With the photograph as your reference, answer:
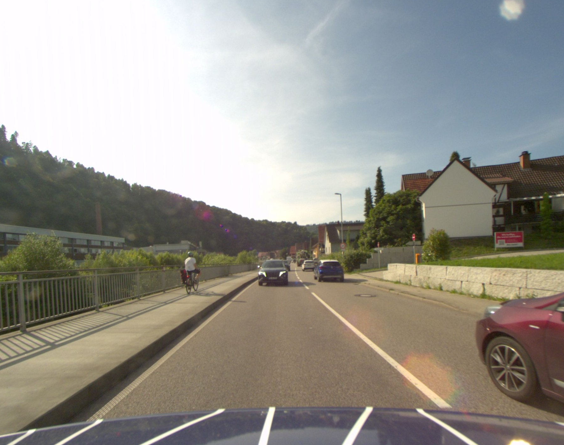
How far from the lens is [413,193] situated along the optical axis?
31.6 m

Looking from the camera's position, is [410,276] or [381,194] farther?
[381,194]

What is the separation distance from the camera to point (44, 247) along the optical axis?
33731mm

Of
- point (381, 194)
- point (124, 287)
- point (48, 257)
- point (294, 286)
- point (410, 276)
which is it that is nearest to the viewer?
point (124, 287)

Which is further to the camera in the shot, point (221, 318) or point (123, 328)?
point (221, 318)

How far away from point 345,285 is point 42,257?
3605 centimetres

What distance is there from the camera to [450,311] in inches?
341

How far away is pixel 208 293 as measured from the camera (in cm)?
1314

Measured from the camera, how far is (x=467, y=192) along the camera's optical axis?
2816 cm

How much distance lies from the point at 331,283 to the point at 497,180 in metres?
23.9

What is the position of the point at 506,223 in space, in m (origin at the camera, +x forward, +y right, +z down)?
(29.82, 22.34, 0.28)

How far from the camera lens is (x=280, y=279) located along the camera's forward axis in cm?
1832

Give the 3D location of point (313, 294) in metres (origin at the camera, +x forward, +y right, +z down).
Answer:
(13.84, 1.52, 3.57)

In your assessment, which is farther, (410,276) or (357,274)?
(357,274)

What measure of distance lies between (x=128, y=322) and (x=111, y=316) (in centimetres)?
114

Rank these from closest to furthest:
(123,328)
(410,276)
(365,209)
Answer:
(123,328), (410,276), (365,209)

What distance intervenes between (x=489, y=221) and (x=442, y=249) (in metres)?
15.2

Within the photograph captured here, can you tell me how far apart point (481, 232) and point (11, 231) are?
7720cm

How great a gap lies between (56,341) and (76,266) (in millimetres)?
46554

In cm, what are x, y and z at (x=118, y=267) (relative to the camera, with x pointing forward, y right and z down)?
(5073, -2990, 824)

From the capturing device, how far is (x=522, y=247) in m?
24.4

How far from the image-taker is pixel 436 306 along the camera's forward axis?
9.44m

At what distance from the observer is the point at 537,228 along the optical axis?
96.7 ft
